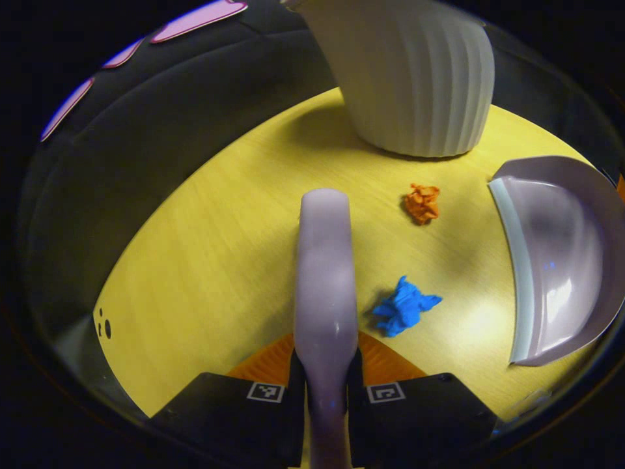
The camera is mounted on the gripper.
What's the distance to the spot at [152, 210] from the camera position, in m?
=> about 0.286 m
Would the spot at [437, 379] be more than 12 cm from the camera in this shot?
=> no
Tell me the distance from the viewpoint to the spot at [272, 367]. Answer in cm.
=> about 8.5 cm
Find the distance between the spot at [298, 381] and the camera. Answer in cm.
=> about 7.4 cm
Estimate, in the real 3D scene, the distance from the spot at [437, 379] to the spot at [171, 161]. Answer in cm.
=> about 38.9 cm
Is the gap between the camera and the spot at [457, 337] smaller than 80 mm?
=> no
